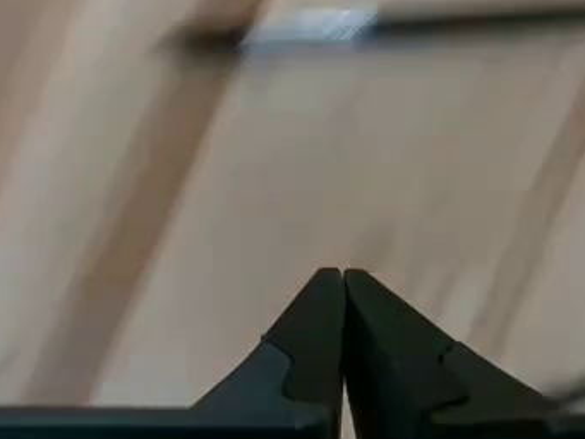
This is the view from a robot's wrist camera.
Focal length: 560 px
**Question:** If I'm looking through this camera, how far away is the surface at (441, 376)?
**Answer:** Around 6.6 cm

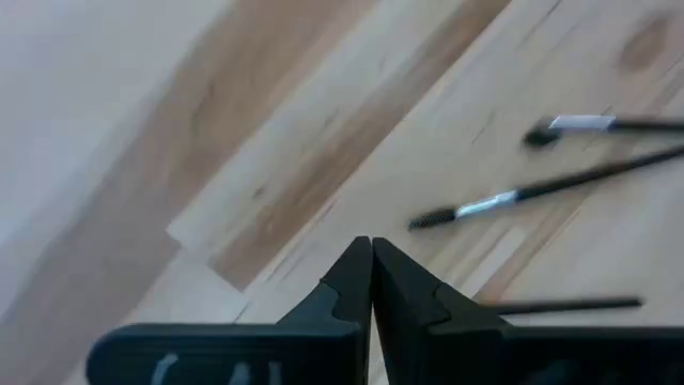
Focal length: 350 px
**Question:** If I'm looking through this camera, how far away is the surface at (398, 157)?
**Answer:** Around 16.1 cm

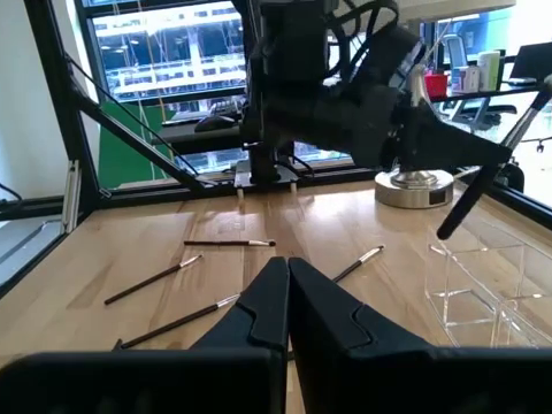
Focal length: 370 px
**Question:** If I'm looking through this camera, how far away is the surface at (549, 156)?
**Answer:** Around 346.7 cm

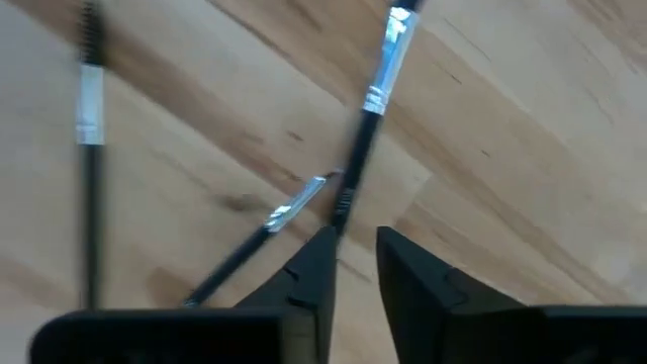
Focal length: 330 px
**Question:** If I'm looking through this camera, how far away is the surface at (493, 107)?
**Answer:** Around 14.0 cm

